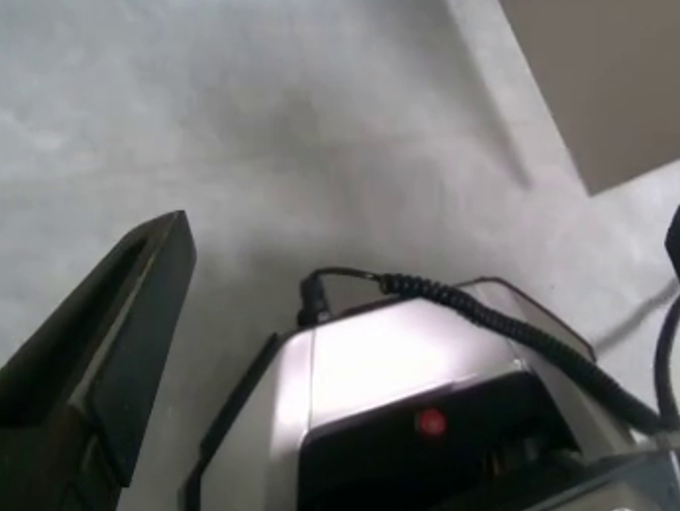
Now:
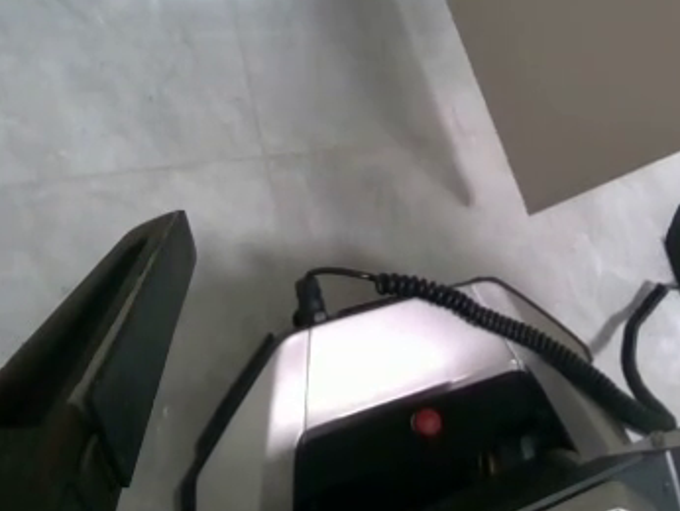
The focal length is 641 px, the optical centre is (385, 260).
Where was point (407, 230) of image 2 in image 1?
[454, 220]
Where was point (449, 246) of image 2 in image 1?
[493, 235]
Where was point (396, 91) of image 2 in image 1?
[441, 84]
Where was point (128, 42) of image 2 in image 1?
[189, 36]
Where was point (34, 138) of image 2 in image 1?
[102, 129]
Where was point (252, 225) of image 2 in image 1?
[308, 213]
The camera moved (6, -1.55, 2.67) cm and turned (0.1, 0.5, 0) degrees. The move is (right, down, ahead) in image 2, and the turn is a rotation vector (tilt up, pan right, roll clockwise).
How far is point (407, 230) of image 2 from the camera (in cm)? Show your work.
In image 1: (454, 220)
Lens distortion: small
Corrected for the turn = (454, 220) rotated by (-0.1, -0.5, 0) degrees = (448, 221)
Parallax in x = 448 - 407 = 41 px
Pixels from centre = 448 - 385 = 63 px
Depth = (focal length * move right - pixels from centre * move ahead) / parallax = (641 * 6 - 63 * 2.67) / 41 = (3846 - 168.21) / 41 = 3677.79 / 41 = 89.7 cm
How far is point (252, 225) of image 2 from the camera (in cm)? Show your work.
In image 1: (308, 213)
Lens distortion: small
Corrected for the turn = (308, 213) rotated by (-0.1, -0.5, 0) degrees = (302, 214)
Parallax in x = 302 - 252 = 50 px
Pixels from centre = 302 - 385 = -83 px
Depth = (focal length * move right - pixels from centre * move ahead) / parallax = (641 * 6 - (-83) * 2.67) / 50 = (3846 - (-221.61)) / 50 = 4067.61 / 50 = 81.4 cm
